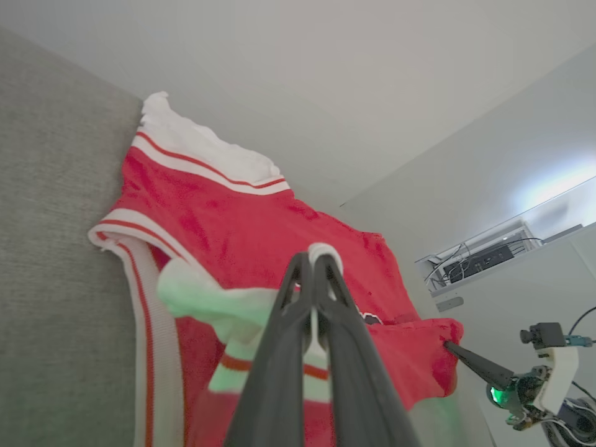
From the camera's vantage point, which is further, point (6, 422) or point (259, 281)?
point (259, 281)

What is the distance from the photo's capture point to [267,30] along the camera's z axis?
372 millimetres

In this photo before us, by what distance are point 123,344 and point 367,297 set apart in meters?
0.280

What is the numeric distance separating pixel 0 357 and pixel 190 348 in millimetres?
80

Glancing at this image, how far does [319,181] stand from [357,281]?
0.357 metres

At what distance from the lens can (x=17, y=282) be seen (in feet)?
0.460

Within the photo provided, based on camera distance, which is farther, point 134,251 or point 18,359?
point 134,251

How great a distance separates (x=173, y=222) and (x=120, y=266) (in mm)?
46

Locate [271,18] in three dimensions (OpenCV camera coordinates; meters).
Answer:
(-0.032, -0.251, 0.361)

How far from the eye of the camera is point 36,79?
210 mm

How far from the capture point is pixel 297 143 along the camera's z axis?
56.9 centimetres

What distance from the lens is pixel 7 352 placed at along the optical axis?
0.125 m

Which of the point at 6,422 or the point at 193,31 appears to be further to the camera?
the point at 193,31

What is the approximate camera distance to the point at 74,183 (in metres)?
0.187

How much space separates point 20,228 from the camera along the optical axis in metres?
0.152

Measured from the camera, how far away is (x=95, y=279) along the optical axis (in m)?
0.165

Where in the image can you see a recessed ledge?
[538, 238]

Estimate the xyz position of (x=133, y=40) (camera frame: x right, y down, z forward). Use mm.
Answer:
(-188, -209, 343)
